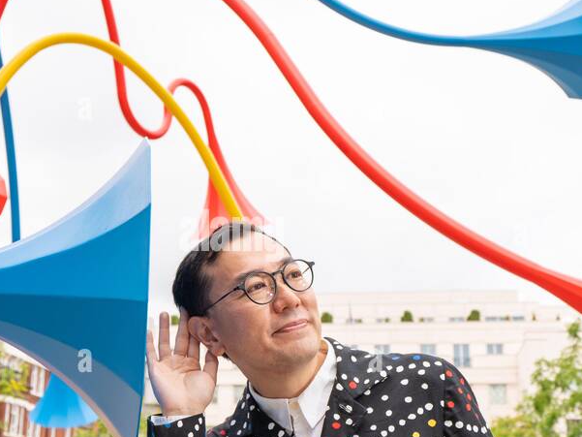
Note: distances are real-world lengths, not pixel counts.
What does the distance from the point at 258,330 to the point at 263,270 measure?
134 mm

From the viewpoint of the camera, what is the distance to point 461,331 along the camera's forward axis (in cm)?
6767

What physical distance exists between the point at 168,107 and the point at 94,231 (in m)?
3.54

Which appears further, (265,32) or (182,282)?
(265,32)

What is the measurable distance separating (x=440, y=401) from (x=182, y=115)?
3.07 m

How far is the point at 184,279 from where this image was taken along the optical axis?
2130mm

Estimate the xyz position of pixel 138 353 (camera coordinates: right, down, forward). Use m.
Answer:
(-0.25, 0.22, 1.48)

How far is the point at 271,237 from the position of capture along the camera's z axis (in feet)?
7.01

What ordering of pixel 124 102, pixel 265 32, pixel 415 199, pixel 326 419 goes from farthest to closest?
pixel 124 102 → pixel 265 32 → pixel 415 199 → pixel 326 419

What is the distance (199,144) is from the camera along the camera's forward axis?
469 cm

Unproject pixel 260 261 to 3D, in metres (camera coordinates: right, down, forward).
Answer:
(-0.07, 0.10, 2.03)

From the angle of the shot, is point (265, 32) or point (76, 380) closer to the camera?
point (76, 380)

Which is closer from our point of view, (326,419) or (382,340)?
(326,419)

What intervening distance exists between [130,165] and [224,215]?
304 cm

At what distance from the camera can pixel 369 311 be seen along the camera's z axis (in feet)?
247

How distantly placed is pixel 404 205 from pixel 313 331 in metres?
1.23

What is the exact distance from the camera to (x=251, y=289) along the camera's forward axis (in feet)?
6.52

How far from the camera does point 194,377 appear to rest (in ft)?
6.12

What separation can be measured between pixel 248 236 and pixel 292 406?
0.40 meters

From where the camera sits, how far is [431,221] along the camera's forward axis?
3.07 meters

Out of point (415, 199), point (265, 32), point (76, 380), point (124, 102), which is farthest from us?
point (124, 102)

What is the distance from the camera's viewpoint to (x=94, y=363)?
1.46m

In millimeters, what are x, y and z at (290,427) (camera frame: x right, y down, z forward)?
(-2, 461, 1997)
